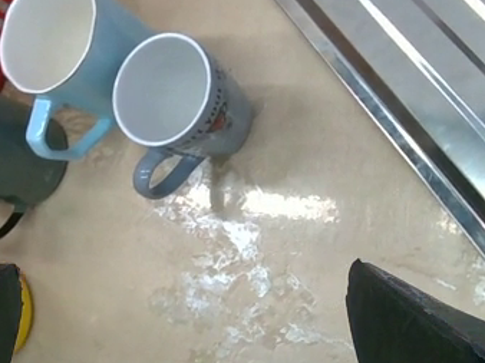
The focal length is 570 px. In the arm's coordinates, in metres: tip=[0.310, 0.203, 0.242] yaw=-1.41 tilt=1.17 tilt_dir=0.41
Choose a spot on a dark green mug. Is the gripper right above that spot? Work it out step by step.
Dark green mug: at (0, 167)
Spot straight below the gripper: (377, 308)
Gap right in the picture ≈ -0.244 m
Gap up in the picture ≈ 0.106 m
Picture right, in the arm's axes = (cos(yaw), sin(yaw)) = (cos(-1.41), sin(-1.41)) = (0.160, -0.987)
Picture up, in the arm's axes = (-sin(yaw), cos(yaw)) = (0.987, 0.160)
Move = gap right × picture right + gap up × picture up = -0.244 × (0.160, -0.987) + 0.106 × (0.987, 0.160) = (0.066, 0.258) m
Target = tip + move = (0.310, 0.203) + (0.066, 0.258) = (0.376, 0.461) m
Length of the move = √(0.066² + 0.258²) = 0.266 m
Lined up (within 0.02 m)? 0.266 ≥ 0.02, so no
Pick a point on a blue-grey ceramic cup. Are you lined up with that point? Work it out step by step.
Blue-grey ceramic cup: at (68, 38)
Spot straight below the gripper: (377, 308)
Gap right in the picture ≈ -0.179 m
Gap up in the picture ≈ 0.189 m
Picture right, in the arm's axes = (cos(yaw), sin(yaw)) = (cos(-1.41), sin(-1.41)) = (0.160, -0.987)
Picture up, in the arm's axes = (-sin(yaw), cos(yaw)) = (0.987, 0.160)
Move = gap right × picture right + gap up × picture up = -0.179 × (0.160, -0.987) + 0.189 × (0.987, 0.160) = (0.158, 0.207) m
Target = tip + move = (0.310, 0.203) + (0.158, 0.207) = (0.468, 0.410) m
Length of the move = √(0.158² + 0.207²) = 0.260 m
Lined up (within 0.02 m)? 0.260 ≥ 0.02, so no
